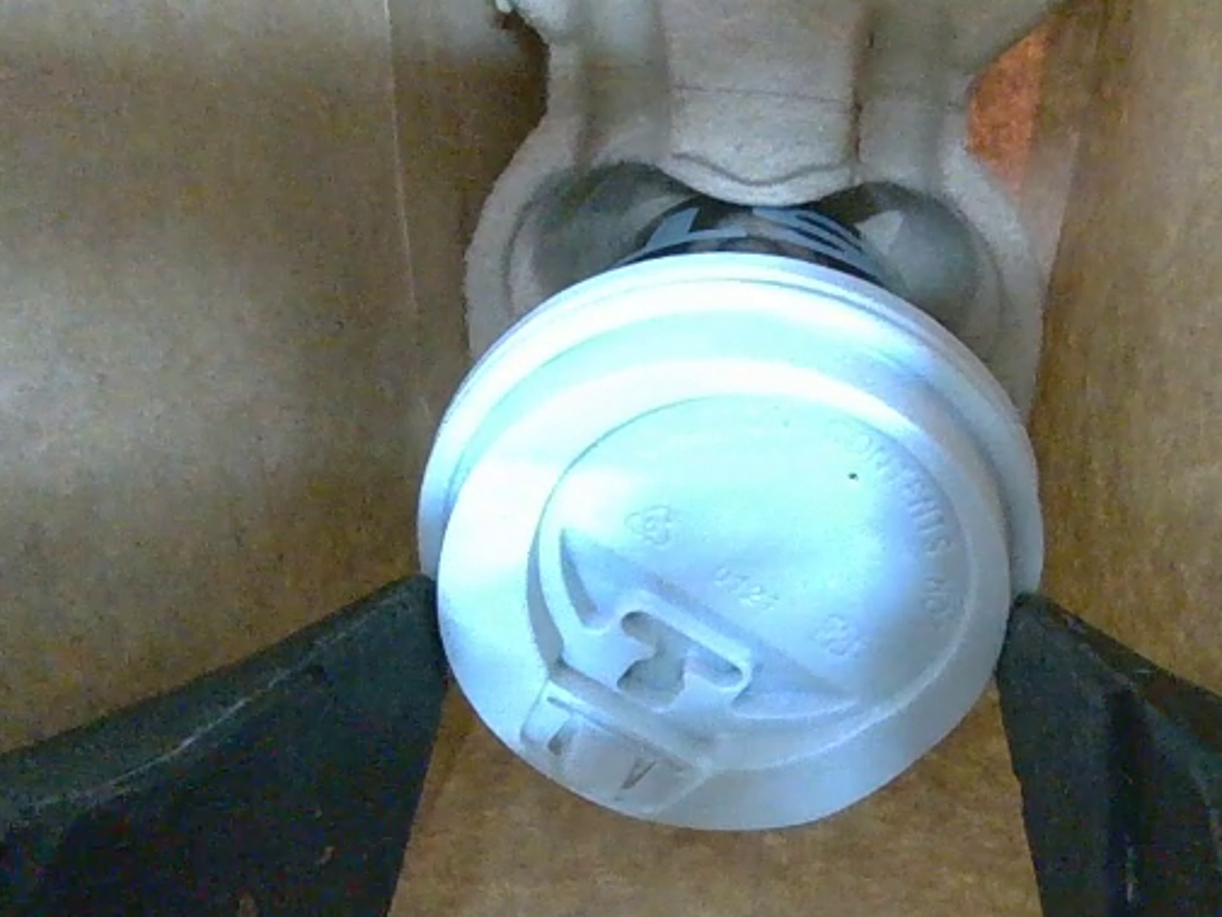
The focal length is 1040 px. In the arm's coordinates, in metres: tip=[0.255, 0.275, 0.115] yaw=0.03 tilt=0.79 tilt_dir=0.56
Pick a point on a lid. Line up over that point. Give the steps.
Lid: pixel (729, 506)
Spot straight below the gripper: (717, 603)
Gap right in the picture ~ -0.003 m
Gap up in the picture ~ 0.020 m
Picture right, in the arm's axes = (cos(yaw), sin(yaw)) = (cos(0.03), sin(0.03)) = (1.000, 0.030)
Picture up, in the arm's axes = (-sin(yaw), cos(yaw)) = (-0.030, 1.000)
Move = gap right * picture right + gap up * picture up = -0.003 * (1.000, 0.030) + 0.020 * (-0.030, 1.000) = (-0.004, 0.020) m
Goal = tip + move = (0.255, 0.275) + (-0.004, 0.020) = (0.251, 0.295) m
Length of the move = sqrt((-0.004)**2 + 0.020**2) = 0.02040 m
Lined up before moving (within 0.02 m)? 0.02040 >= 0.02, so no
